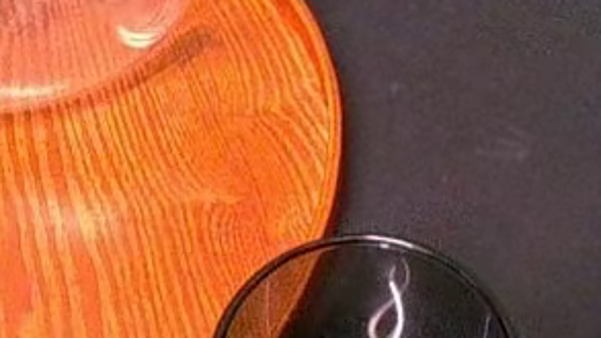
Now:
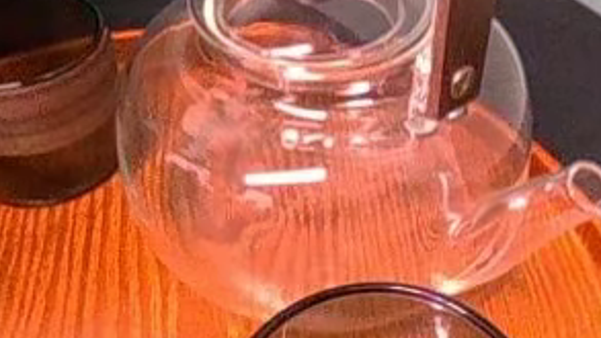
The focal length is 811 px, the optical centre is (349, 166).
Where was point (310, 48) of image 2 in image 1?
out of view
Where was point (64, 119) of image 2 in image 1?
out of view
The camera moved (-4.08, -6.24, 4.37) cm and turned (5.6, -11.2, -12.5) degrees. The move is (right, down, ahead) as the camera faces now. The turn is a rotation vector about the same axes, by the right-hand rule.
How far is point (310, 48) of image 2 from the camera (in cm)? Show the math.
Same point in image 1: out of view, so can't triangulate
Estimated depth ≈ 23.7 cm
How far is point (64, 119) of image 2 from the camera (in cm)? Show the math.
Same point in image 1: out of view, so can't triangulate
Estimated depth ≈ 29.4 cm
